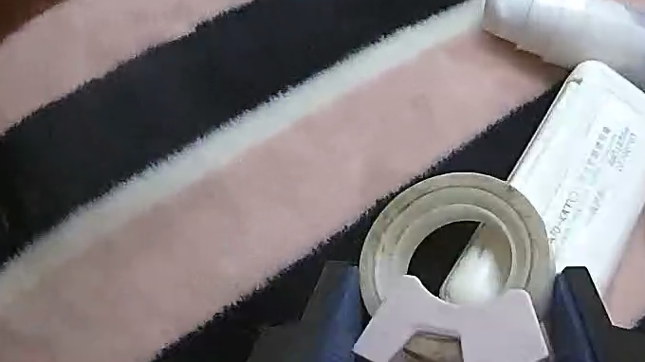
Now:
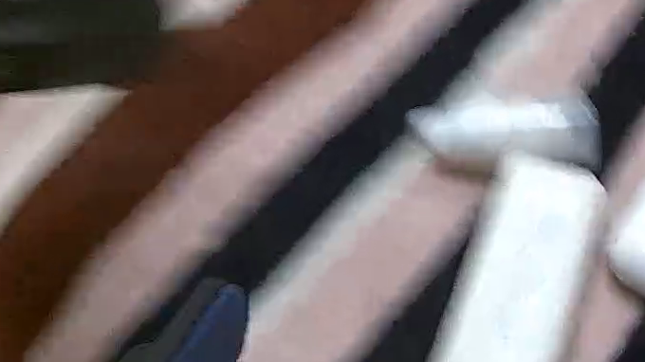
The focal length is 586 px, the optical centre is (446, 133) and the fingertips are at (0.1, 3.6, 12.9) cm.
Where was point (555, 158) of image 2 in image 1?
[633, 74]
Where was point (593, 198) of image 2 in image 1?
out of view
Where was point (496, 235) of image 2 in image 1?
[559, 129]
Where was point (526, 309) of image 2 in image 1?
[579, 221]
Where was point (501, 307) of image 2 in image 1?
[553, 207]
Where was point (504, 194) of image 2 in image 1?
[574, 90]
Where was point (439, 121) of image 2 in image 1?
out of view
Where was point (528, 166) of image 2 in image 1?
[605, 70]
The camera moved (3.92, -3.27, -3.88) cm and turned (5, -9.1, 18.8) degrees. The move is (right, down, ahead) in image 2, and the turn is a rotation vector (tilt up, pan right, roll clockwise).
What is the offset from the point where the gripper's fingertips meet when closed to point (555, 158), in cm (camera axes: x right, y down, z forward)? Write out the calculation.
In image 1: (633, 74)
Lens distortion: small
Without the rotation = (633, 74) rotated by (-5, 9.1, -18.8) degrees = (715, 47)
Parallax in x = 715 - 555 = 160 px
Pixels from centre = 715 - 446 = 269 px
Depth = (focal length × move right - pixels from centre × move ahead) / parallax = (586 × 3.92 - 269 × (-3.88)) / 160 = (2297.12 - (-1043.72)) / 160 = 3340.84 / 160 = 20.9 cm
Right of the camera = (x - centre x) × depth / focal length = (555 - 446) × 20.9 / 586 = 3.9 cm
Down from the camera = (y - centre y) × depth / focal length = (158 - 133) × 20.9 / 586 = 0.9 cm
Offset = (right, down, depth) - fingertips = (3.9, 0.9, 20.9) - (0.1, 3.6, 12.9) = (3.8, -2.7, 8.0) cm
Between the fingers? no
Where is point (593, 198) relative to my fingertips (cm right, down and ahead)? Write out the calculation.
In image 1: out of view, so can't triangulate
Depth by eye ≈ 18.5 cm
Right of the camera ≈ 4.8 cm
Down from the camera ≈ 2.1 cm
Offset = (right, down, depth) - fingertips = (4.8, 2.1, 18.5) - (0.1, 3.6, 12.9) = (4.7, -1.5, 5.6) cm
Between the fingers? no
